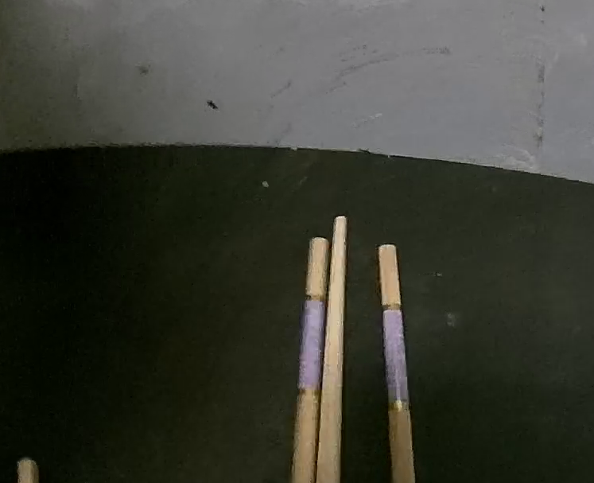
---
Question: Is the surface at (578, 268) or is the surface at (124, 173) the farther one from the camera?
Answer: The surface at (124, 173)

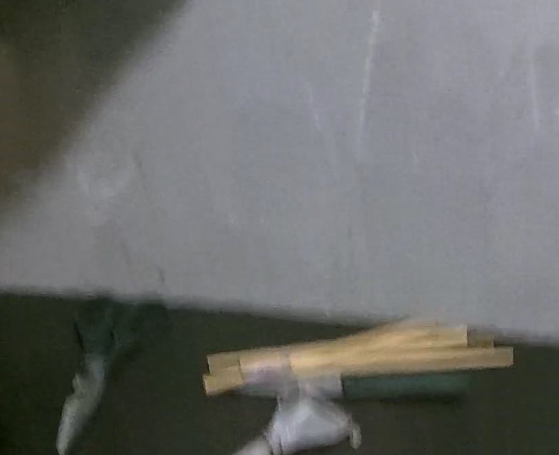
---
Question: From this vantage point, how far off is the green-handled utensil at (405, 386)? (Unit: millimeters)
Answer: 365 millimeters

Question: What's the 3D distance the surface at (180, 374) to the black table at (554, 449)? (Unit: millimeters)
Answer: 288 millimeters

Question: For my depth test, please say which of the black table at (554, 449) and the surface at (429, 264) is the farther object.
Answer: The surface at (429, 264)

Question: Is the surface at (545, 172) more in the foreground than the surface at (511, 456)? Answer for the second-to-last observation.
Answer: No

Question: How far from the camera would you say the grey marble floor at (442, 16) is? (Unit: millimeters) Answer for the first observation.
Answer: 195 millimeters

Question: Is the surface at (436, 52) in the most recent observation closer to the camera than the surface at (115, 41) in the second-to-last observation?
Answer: No

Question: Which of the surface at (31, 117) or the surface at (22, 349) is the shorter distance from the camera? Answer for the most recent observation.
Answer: The surface at (22, 349)

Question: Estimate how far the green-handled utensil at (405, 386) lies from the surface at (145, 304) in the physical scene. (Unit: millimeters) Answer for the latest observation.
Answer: 235 millimeters

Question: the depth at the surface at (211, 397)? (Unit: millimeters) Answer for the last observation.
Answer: 332 millimeters

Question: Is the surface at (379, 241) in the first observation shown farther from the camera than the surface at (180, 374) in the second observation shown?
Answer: No

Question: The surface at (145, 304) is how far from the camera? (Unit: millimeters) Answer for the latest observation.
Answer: 438 millimeters

